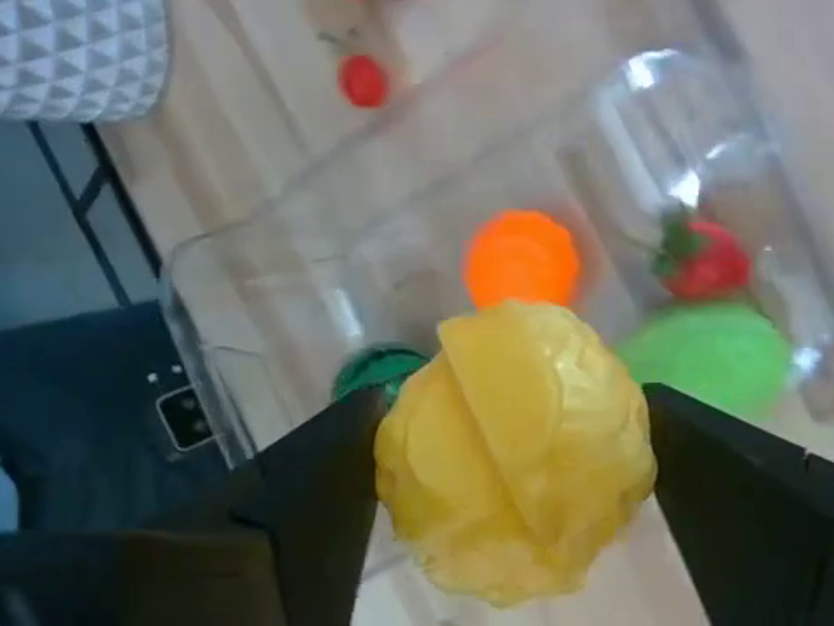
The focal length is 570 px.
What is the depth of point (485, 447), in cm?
7.8
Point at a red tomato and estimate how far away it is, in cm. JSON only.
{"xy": [365, 87], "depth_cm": 28.7}
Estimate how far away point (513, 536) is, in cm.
7.7
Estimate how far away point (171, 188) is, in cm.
41.4
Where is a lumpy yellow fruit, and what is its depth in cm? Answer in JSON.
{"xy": [516, 468], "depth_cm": 7.5}
